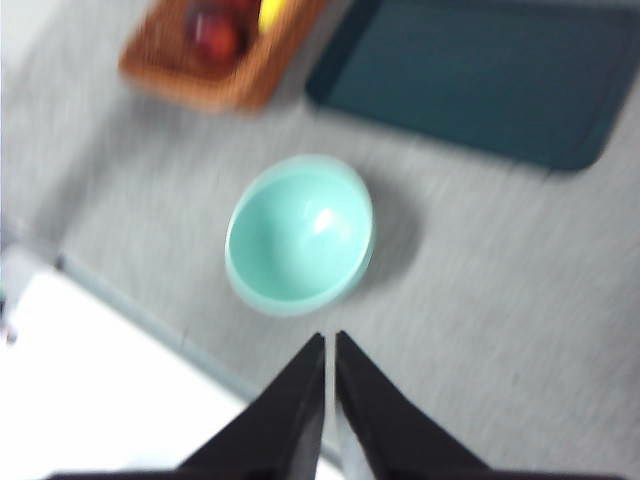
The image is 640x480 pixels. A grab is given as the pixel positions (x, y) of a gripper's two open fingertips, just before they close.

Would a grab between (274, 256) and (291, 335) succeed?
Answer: No

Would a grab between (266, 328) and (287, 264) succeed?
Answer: Yes

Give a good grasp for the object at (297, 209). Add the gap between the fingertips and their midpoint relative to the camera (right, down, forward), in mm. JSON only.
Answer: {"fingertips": [[266, 336], [296, 253]], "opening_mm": 71, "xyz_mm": [-37, 45, 366]}

